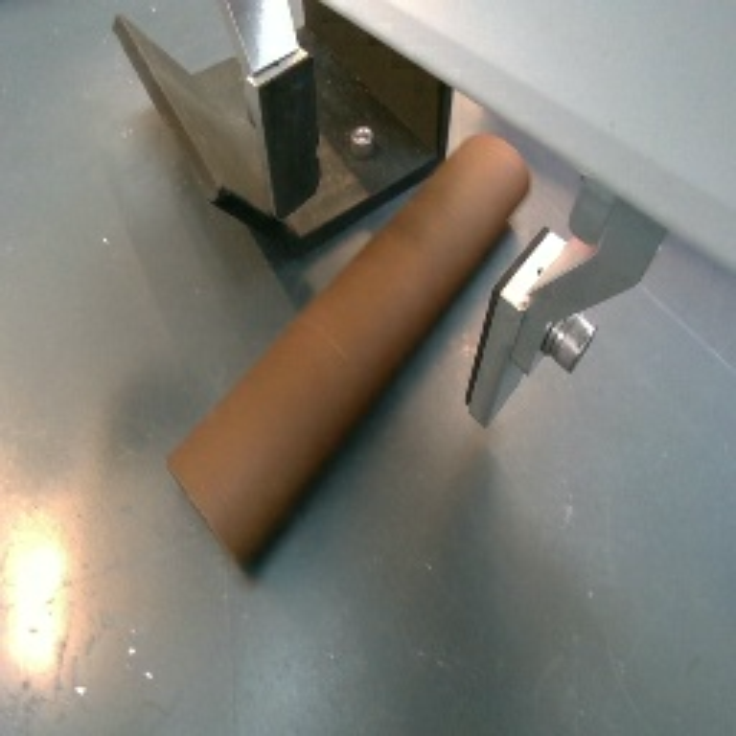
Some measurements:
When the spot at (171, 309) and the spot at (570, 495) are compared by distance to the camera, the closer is the spot at (570, 495).
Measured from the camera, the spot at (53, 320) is 17.3 cm away.
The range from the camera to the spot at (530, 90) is 6.9 cm.
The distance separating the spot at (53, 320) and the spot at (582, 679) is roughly 20.0 cm.
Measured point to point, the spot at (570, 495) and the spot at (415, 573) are 5.1 cm apart.
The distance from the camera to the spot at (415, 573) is 12.6 cm.
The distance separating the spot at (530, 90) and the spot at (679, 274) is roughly 14.3 cm.
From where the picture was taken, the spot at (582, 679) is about 11.3 cm away.
